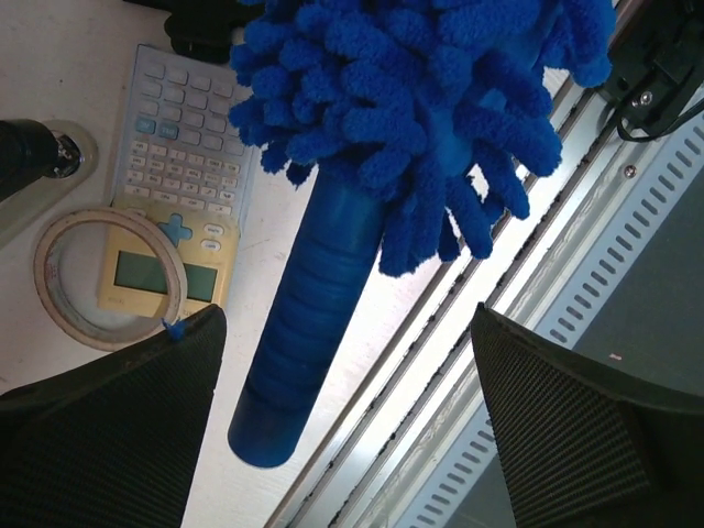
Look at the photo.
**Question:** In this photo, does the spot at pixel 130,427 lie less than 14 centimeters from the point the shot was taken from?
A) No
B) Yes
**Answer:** B

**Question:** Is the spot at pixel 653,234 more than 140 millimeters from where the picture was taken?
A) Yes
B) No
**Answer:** A

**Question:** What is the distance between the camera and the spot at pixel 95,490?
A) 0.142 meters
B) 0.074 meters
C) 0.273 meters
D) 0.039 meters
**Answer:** B

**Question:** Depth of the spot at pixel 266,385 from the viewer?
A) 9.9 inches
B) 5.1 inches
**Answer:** B

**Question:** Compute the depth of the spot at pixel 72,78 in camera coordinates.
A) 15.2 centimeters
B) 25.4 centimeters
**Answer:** B

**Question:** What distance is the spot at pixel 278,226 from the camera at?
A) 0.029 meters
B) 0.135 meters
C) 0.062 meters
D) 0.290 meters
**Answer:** D

